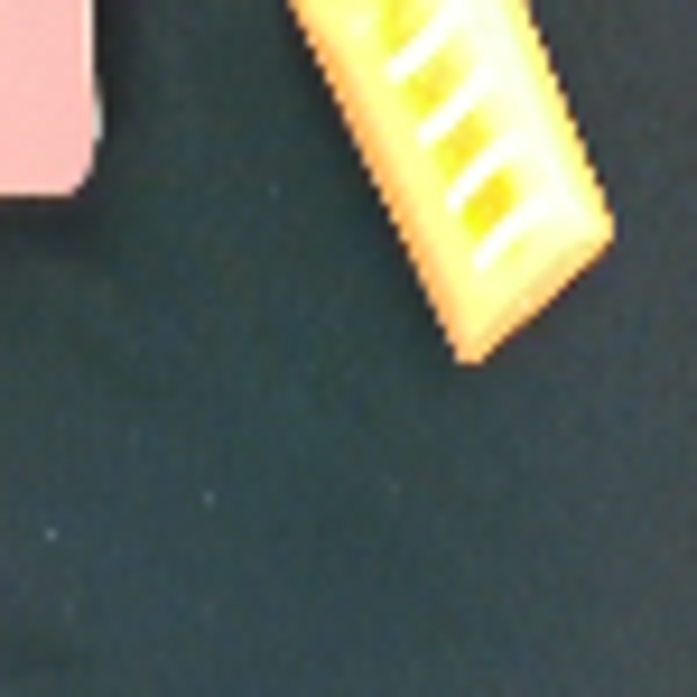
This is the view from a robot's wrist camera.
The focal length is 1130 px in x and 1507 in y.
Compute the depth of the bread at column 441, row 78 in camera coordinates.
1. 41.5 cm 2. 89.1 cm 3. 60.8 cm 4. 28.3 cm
4. 28.3 cm
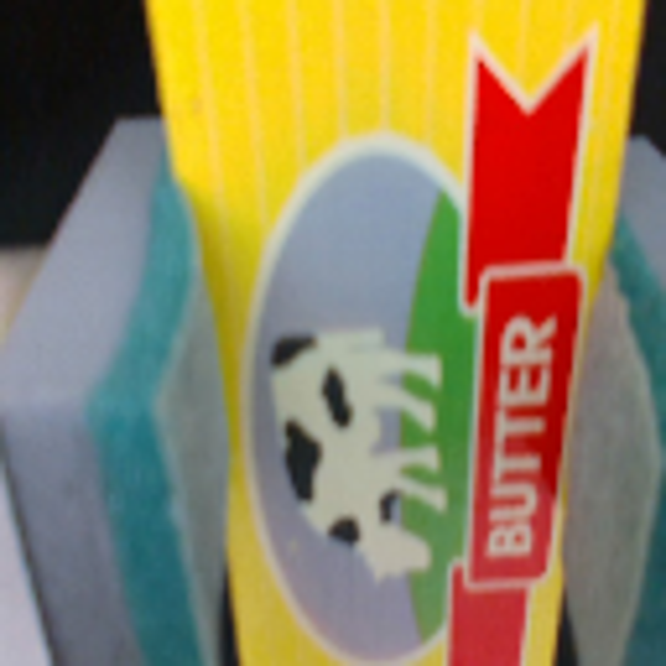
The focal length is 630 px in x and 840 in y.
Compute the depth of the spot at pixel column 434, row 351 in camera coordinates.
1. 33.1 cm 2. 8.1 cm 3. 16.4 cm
2. 8.1 cm
